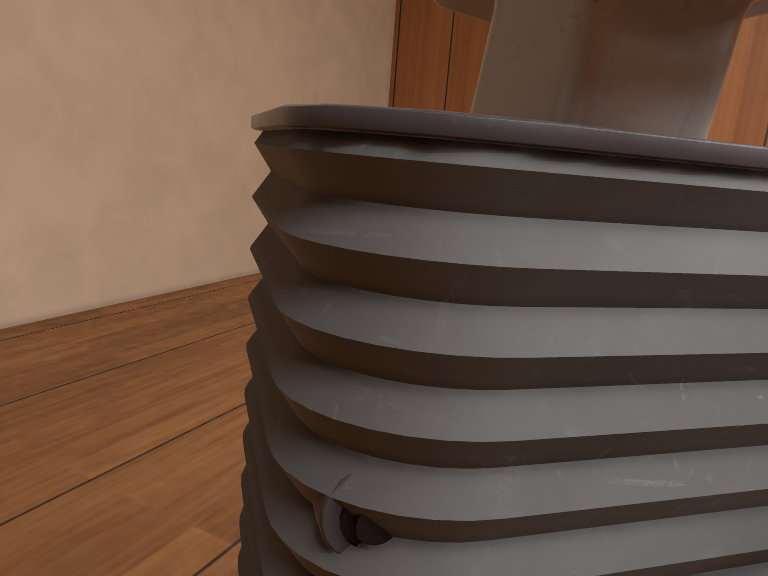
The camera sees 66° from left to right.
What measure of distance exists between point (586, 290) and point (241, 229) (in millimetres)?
3815

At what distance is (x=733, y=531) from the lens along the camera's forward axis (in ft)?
1.070

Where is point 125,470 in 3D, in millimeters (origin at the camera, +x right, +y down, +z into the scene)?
(-703, 497, 1619)

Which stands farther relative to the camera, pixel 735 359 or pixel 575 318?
pixel 735 359

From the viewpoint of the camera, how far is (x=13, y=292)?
2.650 metres

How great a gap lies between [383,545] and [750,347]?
0.202 meters

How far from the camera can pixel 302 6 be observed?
4070 mm

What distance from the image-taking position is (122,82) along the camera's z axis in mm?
2950

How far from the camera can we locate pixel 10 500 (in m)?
1.452

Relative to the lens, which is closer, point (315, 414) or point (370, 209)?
point (370, 209)

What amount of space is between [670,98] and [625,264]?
0.478 feet

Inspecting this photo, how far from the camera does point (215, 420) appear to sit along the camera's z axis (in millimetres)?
1944

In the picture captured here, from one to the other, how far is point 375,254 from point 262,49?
3934 mm

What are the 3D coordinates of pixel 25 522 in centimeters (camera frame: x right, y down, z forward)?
(-83.0, 54.3, 137.7)

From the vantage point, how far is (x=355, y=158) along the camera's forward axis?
24.1 cm

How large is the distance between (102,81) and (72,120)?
25.4cm

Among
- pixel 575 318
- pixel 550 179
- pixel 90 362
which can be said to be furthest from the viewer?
pixel 90 362

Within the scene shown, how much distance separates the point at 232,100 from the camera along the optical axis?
3638 mm

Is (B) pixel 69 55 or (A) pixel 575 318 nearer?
(A) pixel 575 318

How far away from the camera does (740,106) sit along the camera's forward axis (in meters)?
4.129

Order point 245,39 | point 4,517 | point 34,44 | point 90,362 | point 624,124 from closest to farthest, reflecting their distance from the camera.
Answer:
point 624,124, point 4,517, point 90,362, point 34,44, point 245,39

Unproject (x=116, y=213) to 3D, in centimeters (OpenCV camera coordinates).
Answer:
(-137.1, -38.2, 305.0)

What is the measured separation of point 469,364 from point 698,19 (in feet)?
0.814
